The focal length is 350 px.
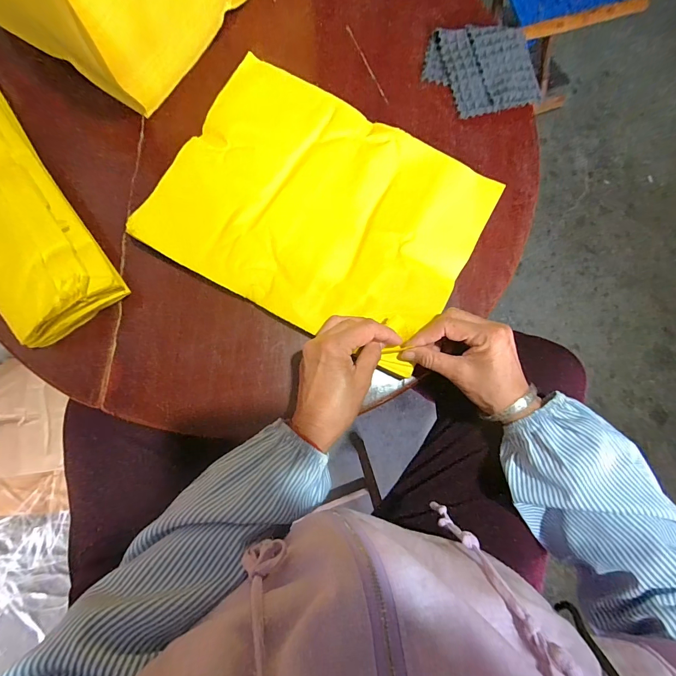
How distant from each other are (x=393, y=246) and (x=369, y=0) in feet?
1.22

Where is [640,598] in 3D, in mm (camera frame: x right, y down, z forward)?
(232, 199, 268)

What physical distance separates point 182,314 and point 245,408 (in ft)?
0.43

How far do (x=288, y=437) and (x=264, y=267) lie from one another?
196 millimetres

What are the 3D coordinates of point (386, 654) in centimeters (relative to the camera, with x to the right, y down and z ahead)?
(2.5, 16.3, 18.0)

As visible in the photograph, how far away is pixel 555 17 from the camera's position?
0.78 metres

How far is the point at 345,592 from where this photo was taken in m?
0.19

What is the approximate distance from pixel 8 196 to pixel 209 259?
8.17 inches

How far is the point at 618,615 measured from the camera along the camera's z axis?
0.918 ft

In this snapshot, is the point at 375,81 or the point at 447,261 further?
the point at 375,81

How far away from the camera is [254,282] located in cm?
39.6

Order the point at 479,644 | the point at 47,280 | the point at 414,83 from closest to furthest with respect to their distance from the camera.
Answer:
the point at 479,644 < the point at 47,280 < the point at 414,83

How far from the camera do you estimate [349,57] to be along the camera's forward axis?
18.66 inches

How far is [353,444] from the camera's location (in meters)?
0.86

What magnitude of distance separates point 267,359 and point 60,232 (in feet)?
0.83

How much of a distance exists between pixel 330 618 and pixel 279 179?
411 millimetres

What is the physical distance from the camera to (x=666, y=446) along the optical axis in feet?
3.17

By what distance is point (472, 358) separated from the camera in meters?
0.34

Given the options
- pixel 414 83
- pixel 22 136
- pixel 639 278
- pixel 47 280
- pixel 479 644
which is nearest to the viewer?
pixel 479 644

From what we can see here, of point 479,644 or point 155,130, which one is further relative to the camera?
point 155,130

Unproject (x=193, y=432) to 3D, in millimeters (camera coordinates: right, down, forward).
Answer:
(-159, 104, 385)

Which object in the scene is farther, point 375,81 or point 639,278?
point 639,278

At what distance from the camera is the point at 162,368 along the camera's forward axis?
39.6 centimetres
